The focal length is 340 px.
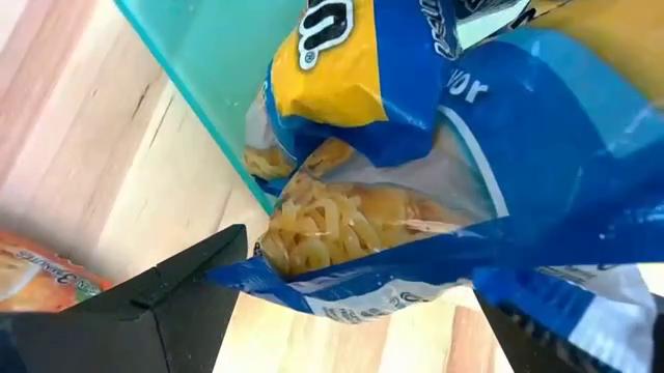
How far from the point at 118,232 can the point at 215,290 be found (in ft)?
0.287

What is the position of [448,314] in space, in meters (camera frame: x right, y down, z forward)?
(0.057, 0.061, 0.160)

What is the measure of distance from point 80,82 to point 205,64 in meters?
0.056

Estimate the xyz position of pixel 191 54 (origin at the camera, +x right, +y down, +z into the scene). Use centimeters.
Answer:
(-6.7, -6.4, 16.4)

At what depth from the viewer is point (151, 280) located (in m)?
0.068

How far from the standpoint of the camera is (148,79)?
0.519ft

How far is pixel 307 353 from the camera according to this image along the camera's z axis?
0.146m

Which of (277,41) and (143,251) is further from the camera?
(277,41)

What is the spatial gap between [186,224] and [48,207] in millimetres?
57

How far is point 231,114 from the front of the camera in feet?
0.528

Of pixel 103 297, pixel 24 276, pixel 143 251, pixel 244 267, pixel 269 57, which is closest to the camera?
pixel 103 297

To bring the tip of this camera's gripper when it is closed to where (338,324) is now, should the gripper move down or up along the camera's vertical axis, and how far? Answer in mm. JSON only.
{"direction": "down", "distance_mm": 44}

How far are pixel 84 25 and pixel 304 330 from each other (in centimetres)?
17.5

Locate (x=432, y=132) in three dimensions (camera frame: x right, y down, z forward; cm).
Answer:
(2.2, -1.1, 7.1)

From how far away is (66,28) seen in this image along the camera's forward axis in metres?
0.157

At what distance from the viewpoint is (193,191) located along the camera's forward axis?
0.498 ft

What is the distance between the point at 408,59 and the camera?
0.075m

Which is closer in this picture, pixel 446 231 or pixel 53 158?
pixel 446 231

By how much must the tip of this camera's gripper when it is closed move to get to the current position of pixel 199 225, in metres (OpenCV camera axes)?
(-0.068, -0.001, 0.040)

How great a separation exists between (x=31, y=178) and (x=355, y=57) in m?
0.150

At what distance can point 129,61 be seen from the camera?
158 millimetres

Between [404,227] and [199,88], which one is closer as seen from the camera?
[404,227]

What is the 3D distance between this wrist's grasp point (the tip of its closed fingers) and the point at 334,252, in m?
0.033

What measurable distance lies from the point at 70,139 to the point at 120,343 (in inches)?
5.31

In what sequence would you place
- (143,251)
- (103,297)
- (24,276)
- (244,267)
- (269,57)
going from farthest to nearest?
(269,57), (143,251), (24,276), (244,267), (103,297)

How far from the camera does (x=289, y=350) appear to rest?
0.477 ft

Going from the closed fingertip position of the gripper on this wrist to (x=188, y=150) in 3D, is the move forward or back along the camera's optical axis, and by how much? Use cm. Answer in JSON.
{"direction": "forward", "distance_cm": 4.6}
